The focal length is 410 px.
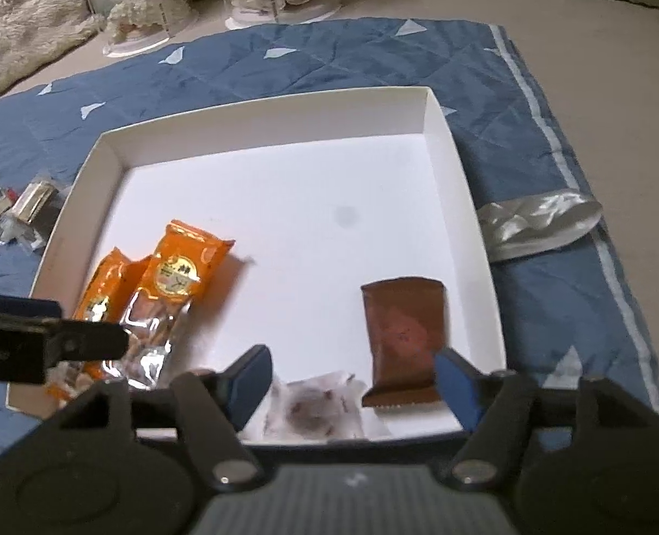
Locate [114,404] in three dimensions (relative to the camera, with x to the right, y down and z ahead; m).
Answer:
(-0.048, 0.030, 0.076)

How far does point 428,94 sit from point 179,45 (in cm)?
40.7

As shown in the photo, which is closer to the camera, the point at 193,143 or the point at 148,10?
the point at 193,143

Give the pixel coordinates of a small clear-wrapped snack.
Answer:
(315, 410)

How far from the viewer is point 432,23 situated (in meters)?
0.465

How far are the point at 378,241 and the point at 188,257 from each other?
0.137 m

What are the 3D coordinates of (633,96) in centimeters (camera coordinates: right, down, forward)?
(40.3, -23.2, 39.0)

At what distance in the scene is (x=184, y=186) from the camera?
35.1cm

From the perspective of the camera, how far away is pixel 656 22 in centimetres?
53.3

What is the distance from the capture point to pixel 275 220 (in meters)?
0.316

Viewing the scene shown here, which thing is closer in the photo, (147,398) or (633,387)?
(147,398)

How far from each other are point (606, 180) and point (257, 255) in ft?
1.086

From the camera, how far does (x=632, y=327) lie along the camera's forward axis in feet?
0.757

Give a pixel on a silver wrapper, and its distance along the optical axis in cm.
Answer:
(541,219), 27.6 cm

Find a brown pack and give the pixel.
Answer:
(405, 328)

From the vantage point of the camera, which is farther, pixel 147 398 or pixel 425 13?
pixel 425 13

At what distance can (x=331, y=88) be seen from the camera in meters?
0.405

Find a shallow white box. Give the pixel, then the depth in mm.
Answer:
[450, 154], 276 mm

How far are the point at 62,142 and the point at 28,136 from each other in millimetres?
102

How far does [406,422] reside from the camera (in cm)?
22.3

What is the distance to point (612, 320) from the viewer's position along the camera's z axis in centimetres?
23.7
